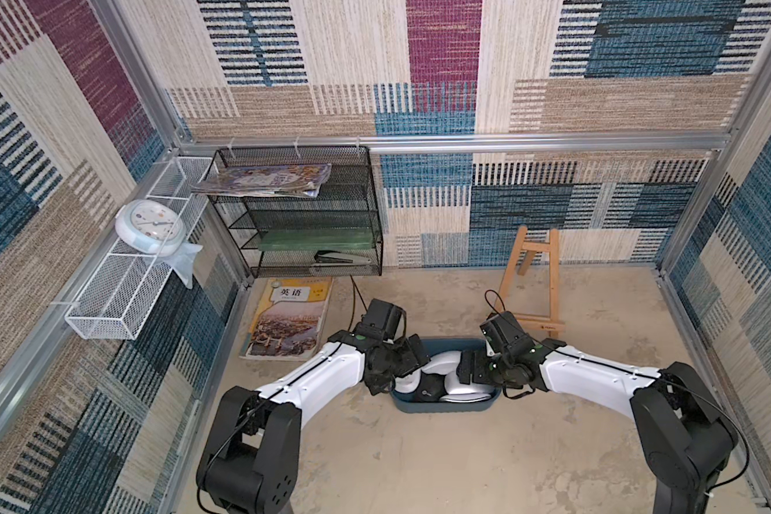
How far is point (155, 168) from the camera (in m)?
0.881
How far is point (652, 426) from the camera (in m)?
0.499
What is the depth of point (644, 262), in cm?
125.6
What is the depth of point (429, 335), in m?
1.121
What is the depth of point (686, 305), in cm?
118.5
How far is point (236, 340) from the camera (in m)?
1.090
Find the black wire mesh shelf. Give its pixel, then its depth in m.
(323, 233), 1.132 m
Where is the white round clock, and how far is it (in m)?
(155, 227), 0.764 m
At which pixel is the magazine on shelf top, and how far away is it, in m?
(254, 180), 0.884 m
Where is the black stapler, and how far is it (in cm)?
(323, 255), 112.0 cm
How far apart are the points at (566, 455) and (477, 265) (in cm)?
57.5
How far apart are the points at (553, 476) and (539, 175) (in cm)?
67.5
